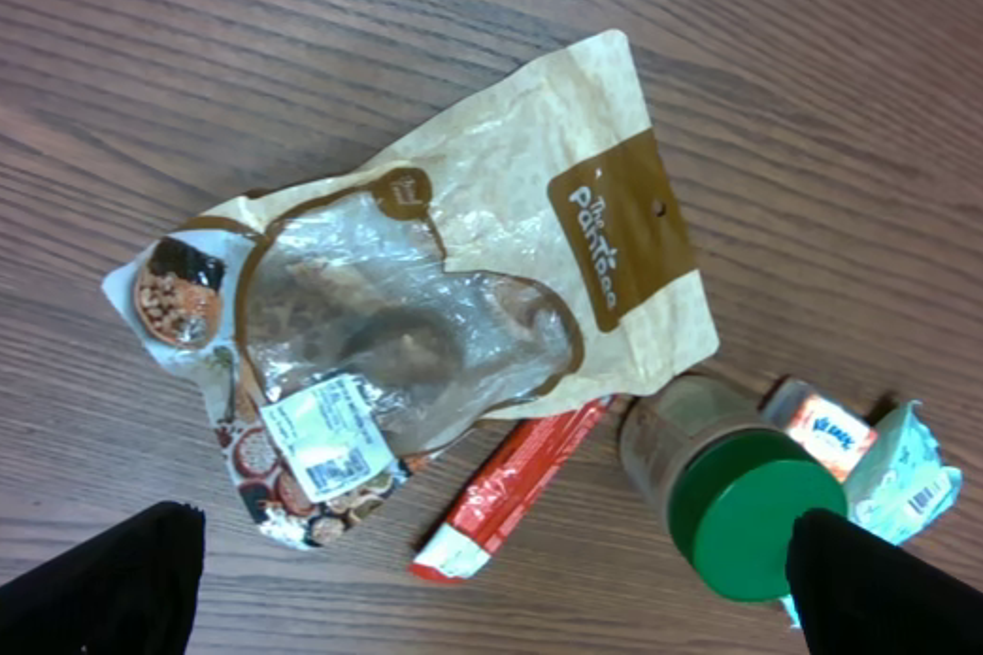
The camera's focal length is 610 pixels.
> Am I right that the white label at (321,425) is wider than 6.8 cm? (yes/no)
no
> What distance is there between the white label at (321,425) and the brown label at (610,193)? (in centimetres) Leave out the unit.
15.2
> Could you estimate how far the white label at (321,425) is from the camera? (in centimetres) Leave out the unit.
24.7
